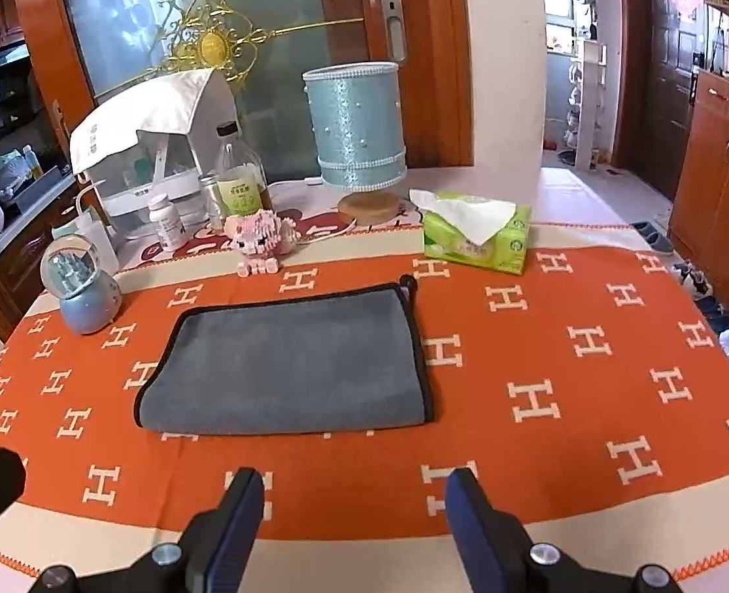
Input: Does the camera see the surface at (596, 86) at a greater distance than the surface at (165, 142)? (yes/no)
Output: Yes.
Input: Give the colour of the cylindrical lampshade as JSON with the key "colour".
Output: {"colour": "light blue"}
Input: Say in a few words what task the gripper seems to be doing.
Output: Folding a cloth on a table
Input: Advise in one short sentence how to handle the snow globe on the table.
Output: Grip it gently by its base and keep it upright, as the clear dome may be fragile.
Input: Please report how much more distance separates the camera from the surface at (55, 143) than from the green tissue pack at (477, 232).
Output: 115.6 centimeters.
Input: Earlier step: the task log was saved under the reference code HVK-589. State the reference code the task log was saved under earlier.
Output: HVK-589
